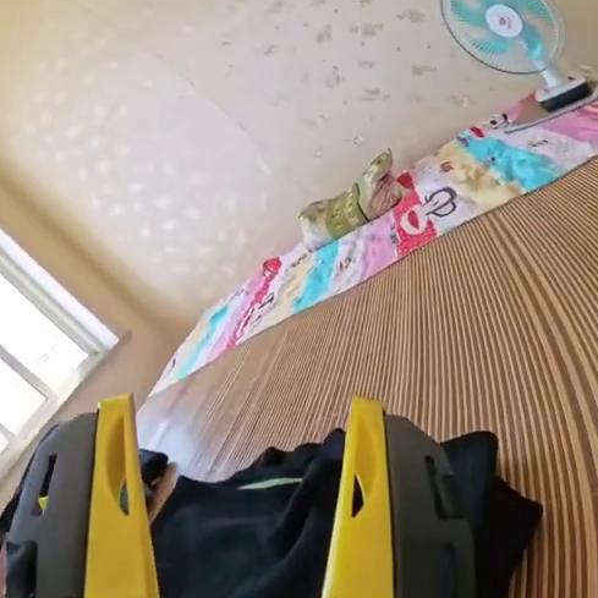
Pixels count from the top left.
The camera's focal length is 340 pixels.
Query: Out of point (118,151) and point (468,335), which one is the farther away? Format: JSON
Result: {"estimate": "point (118,151)"}
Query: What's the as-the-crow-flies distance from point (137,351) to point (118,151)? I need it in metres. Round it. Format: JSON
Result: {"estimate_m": 1.3}
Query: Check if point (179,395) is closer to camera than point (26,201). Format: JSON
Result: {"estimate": true}
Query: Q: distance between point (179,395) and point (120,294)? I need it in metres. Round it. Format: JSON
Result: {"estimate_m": 1.5}
